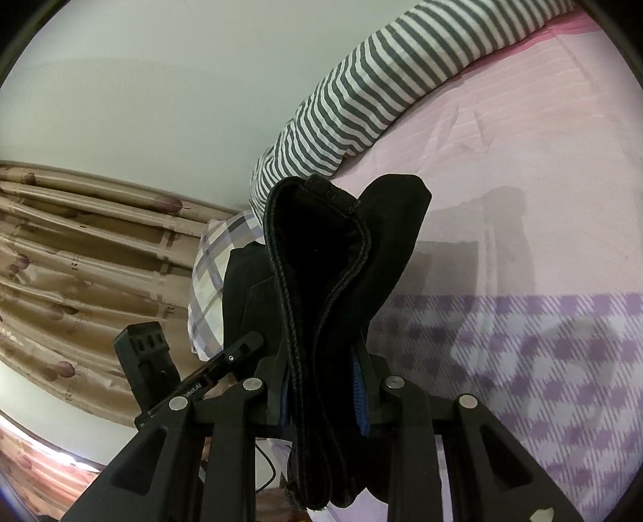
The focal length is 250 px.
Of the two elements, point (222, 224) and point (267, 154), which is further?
point (222, 224)

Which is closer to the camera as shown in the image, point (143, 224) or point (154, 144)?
point (154, 144)

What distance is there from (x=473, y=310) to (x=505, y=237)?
0.177 feet

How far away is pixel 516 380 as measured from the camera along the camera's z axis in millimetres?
100

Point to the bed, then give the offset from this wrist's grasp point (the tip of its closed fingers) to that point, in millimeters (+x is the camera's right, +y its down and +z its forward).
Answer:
(522,180), offset (137, -100, -10)

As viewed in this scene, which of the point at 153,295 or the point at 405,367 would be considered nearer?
the point at 405,367

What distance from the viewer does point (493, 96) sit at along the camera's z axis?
0.137 metres

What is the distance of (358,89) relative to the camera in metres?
0.222

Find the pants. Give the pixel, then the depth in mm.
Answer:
(321, 256), 111 mm

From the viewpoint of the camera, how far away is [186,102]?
421mm

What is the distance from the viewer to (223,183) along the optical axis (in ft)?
2.555

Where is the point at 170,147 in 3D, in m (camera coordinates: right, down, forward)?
(-0.452, -0.382, 0.580)

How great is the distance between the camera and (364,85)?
8.51 inches

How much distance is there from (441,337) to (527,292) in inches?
2.76

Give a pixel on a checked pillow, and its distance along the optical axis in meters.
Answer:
(209, 289), 0.703 meters

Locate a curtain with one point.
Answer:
[79,256]

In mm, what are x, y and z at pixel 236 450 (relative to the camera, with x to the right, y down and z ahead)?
(-22, 46, 50)

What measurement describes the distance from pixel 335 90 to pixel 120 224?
0.998 metres

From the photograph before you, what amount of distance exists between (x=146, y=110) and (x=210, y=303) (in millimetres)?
592

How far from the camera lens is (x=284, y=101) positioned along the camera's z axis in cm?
43.2

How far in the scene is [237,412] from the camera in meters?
0.065
